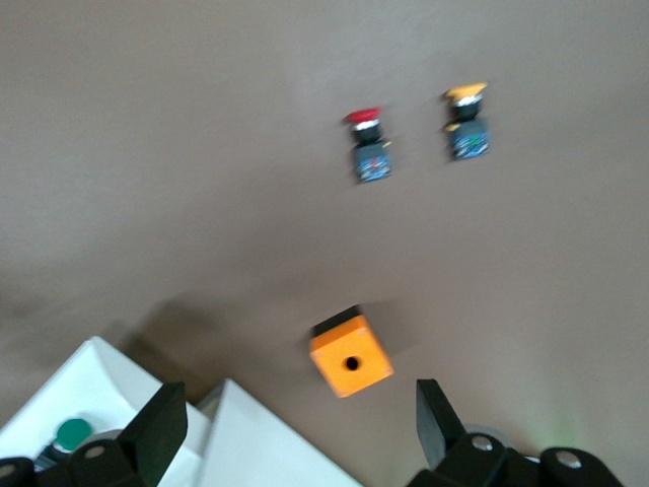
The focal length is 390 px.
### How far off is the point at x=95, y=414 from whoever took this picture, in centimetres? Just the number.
46.7

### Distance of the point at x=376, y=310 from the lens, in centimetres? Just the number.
53.3

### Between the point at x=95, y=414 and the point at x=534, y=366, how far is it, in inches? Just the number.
23.3

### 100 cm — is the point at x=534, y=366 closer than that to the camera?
yes

